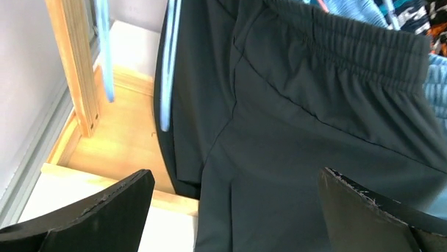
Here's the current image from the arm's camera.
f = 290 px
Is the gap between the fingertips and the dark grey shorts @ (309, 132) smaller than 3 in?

No

